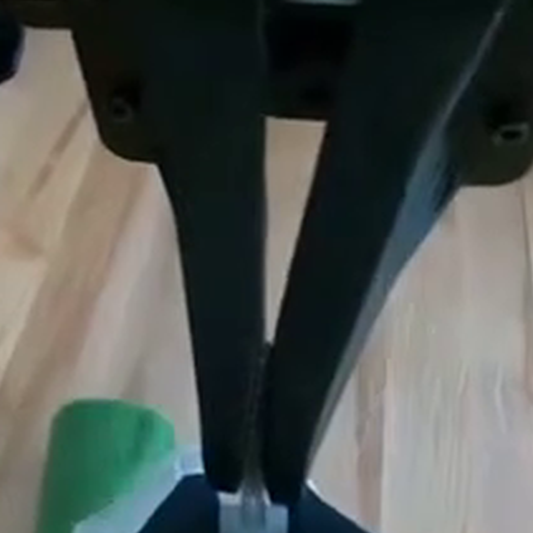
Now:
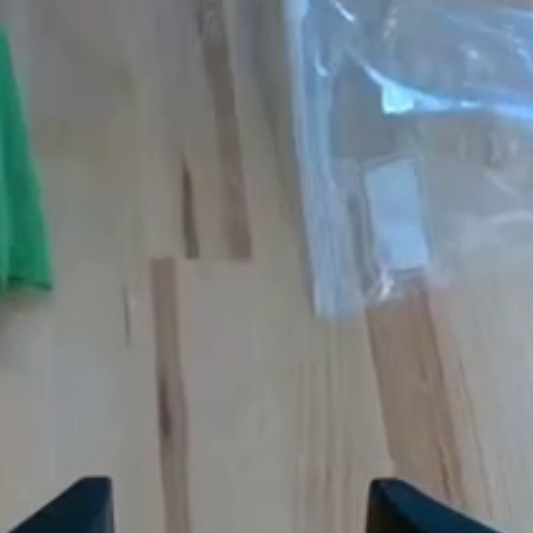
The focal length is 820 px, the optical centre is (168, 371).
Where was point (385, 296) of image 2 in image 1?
out of view
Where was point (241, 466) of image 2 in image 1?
out of view
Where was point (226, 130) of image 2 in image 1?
out of view
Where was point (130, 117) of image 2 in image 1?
hidden
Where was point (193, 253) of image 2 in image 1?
out of view
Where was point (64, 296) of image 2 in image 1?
out of view
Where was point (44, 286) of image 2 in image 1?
out of view
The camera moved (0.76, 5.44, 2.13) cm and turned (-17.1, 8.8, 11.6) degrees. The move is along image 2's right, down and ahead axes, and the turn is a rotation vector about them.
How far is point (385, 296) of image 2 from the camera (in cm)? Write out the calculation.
In image 1: out of view, so can't triangulate
Depth by eye ≈ 32.9 cm
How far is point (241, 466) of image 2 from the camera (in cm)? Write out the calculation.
In image 1: out of view, so can't triangulate
Depth by eye ≈ 28.8 cm
